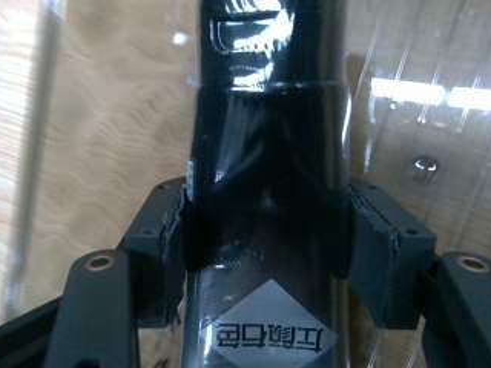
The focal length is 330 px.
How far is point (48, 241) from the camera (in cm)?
19.4
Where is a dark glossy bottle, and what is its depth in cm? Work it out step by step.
Pixel: (267, 249)
Endpoints: (187, 182), (345, 186)
Apparent size = √((345 − 187)² + (186 − 182)²) = 158 px
Real size ≈ 3.7 cm
Distance = focal length × real size ÷ apparent size = 330 × 3.7 ÷ 158 = 7.7 cm
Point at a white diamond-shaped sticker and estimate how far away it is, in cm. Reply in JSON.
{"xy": [267, 333], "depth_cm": 7.8}
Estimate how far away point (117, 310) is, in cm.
5.4
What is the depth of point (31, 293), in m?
0.21
